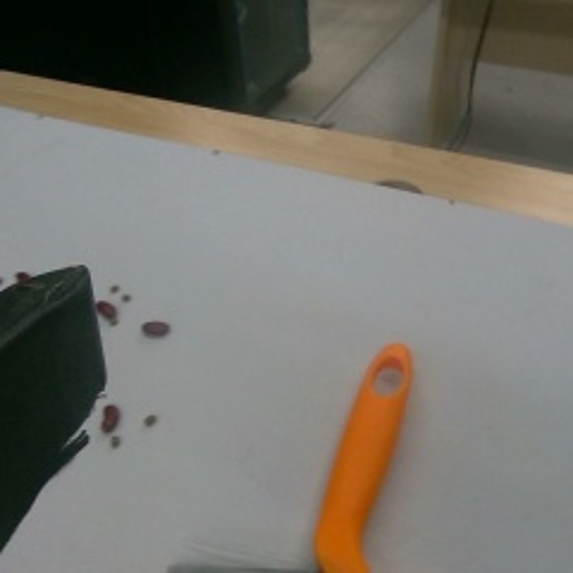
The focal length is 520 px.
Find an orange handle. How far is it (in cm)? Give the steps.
Position in the image: (366, 440)
Edges: (340, 453), (389, 464)
Apparent size = √((389 - 340)² + (464 - 453)²) = 50 px
Actual size ≈ 2.2 cm
Distance from the camera = focal length · actual size / apparent size = 520 · 2.2 / 50 = 22.9 cm
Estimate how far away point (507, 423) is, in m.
0.25
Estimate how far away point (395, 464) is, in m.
0.24
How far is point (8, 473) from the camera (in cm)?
6.5
